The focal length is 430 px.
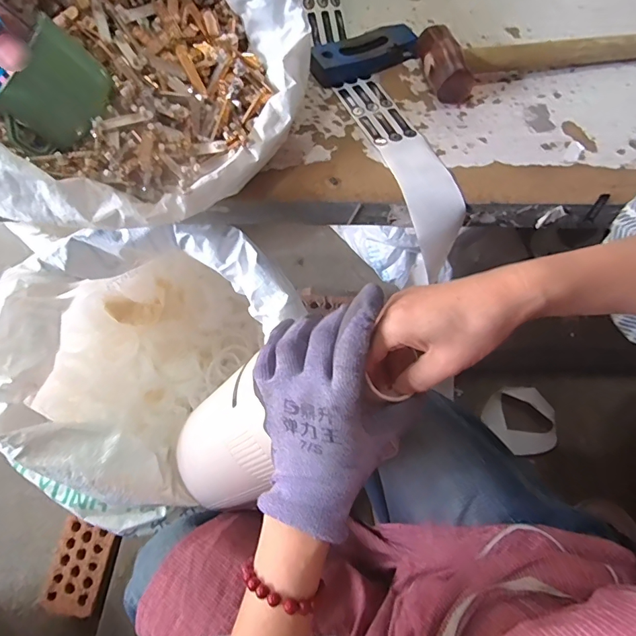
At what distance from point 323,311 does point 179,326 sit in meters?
0.402

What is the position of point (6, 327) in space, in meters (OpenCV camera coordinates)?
(-0.342, 0.010, 0.467)

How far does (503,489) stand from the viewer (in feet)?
1.505

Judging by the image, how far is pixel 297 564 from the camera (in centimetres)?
25.5

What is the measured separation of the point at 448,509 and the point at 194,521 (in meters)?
0.290

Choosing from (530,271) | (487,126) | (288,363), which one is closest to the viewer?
(530,271)

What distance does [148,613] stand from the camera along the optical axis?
16.59 inches

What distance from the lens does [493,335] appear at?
25.2 centimetres

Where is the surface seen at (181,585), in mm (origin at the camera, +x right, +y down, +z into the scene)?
(-135, 265, 421)

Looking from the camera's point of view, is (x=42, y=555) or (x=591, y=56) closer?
(x=591, y=56)

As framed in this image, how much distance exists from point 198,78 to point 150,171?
12.2 centimetres

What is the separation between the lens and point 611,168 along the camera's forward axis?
46.7 cm

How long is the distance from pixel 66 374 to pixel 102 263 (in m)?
0.173

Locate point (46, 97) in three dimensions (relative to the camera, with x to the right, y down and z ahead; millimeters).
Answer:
(-251, -204, 394)

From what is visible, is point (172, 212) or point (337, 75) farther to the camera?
point (337, 75)

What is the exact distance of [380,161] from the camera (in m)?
0.471

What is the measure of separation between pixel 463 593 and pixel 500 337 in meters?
0.279

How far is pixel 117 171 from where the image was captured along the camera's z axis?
38.5 cm

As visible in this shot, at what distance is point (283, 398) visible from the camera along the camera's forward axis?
0.931ft

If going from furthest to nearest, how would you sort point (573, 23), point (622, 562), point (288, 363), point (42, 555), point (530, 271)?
point (42, 555) > point (573, 23) > point (622, 562) > point (288, 363) > point (530, 271)

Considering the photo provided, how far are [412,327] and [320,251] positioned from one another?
1035 mm

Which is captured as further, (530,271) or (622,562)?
(622,562)

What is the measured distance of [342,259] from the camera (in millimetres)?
1284
